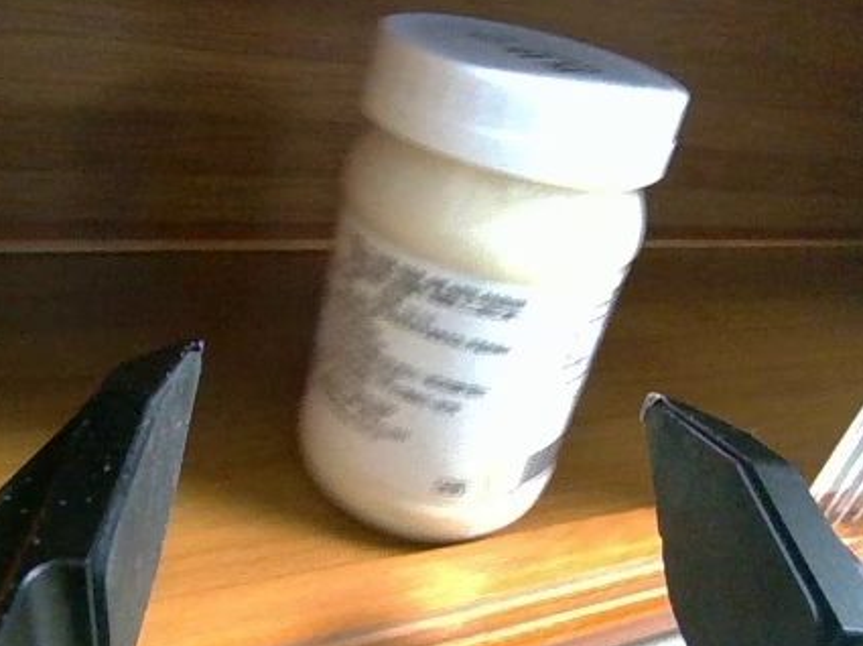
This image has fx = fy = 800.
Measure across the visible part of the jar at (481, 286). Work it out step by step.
Real size: about 5.2 cm
Edge pixels: (337, 250), (608, 318)
Size in the image = sqrt((608 - 337)^2 + (318 - 250)^2) = 279 px
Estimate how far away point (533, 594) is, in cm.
15.6
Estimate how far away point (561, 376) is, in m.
0.15
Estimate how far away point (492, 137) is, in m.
0.12
